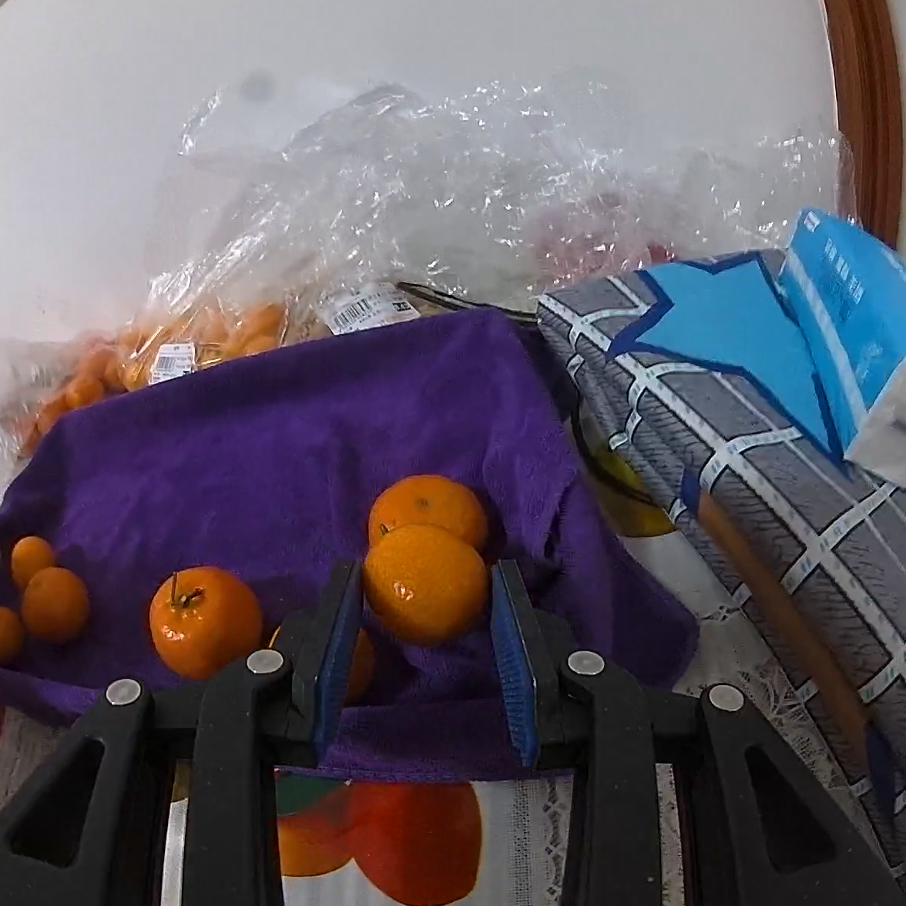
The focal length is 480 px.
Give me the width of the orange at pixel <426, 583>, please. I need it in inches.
~1.2 in.
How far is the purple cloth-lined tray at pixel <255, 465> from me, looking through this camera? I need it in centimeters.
~24.2 cm.
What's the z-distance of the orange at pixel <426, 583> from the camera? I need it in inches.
~3.9 in.
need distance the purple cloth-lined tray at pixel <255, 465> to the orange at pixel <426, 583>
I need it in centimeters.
~17.0 cm.
